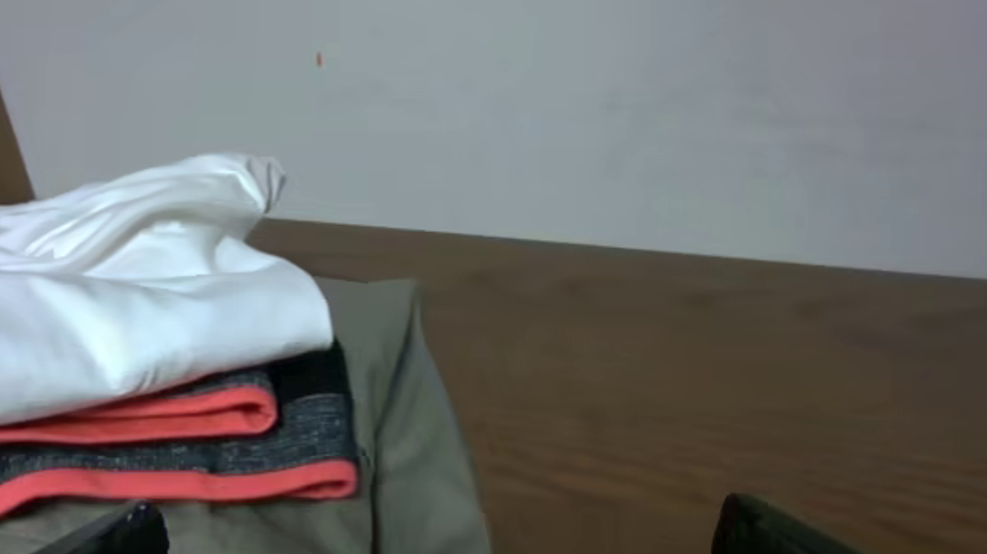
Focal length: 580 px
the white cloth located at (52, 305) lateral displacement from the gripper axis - Left by 139 mm.
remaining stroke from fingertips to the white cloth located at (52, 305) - 122 mm.
